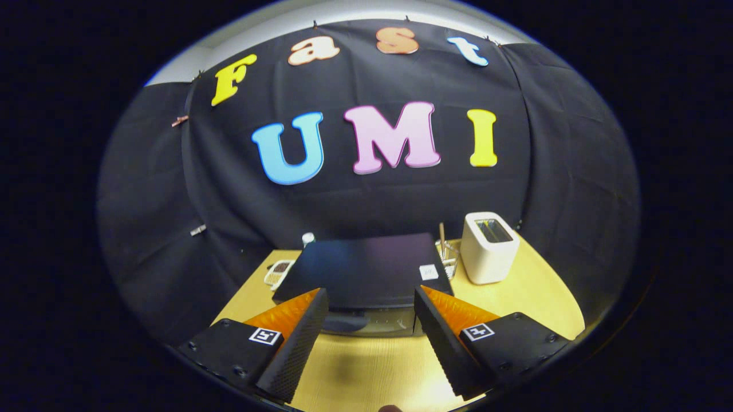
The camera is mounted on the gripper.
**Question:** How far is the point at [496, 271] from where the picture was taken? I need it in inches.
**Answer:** 15.3in

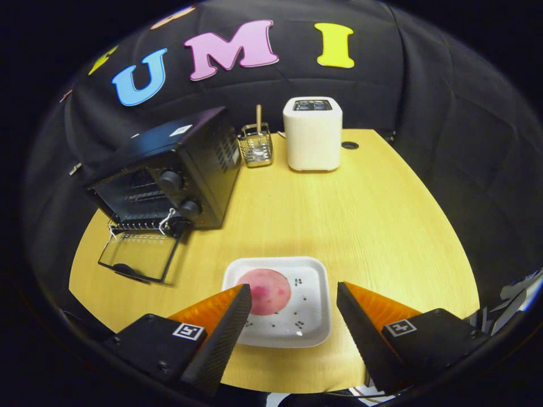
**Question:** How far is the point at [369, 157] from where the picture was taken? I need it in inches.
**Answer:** 17.0in

